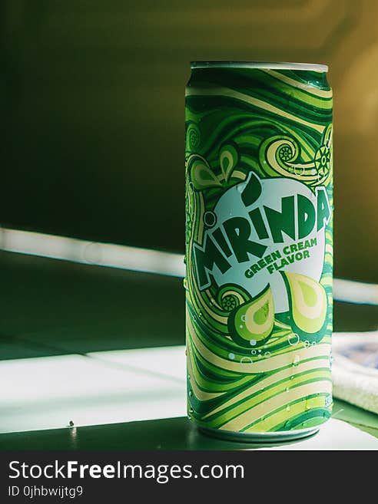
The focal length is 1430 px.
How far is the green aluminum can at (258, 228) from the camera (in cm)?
54.2
